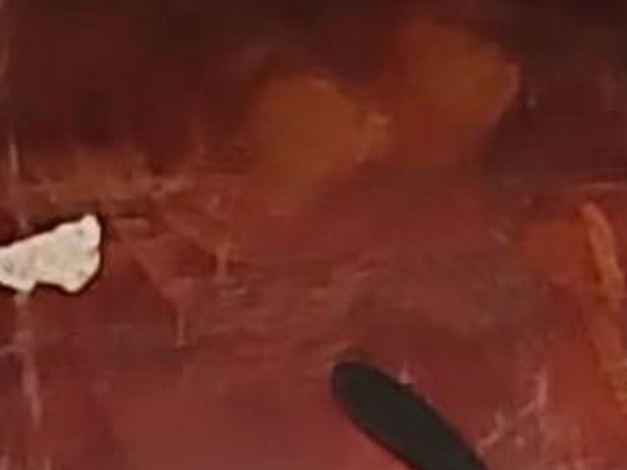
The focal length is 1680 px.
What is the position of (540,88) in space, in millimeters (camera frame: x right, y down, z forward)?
(85, -55, 639)

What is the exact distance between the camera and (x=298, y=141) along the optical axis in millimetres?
617

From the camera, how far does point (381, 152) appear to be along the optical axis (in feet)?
2.02

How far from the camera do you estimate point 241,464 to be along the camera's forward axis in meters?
0.53

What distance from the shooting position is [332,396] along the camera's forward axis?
21.56 inches

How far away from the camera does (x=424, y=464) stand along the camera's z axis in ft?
1.74

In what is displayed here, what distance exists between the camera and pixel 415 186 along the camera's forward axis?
0.61 m

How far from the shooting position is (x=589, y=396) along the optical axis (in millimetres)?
555

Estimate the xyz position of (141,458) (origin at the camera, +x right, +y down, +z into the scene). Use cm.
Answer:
(-5.4, 7.0, 52.8)

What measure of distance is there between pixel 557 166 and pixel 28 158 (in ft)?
0.62

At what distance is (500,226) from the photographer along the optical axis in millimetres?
596

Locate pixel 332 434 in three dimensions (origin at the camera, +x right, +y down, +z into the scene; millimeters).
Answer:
(6, 64, 537)

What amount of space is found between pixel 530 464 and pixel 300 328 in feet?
0.29

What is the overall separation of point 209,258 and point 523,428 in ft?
0.40

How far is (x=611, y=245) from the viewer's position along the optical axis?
59.5 centimetres

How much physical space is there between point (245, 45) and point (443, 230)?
4.45 inches

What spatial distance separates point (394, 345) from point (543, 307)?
0.178ft
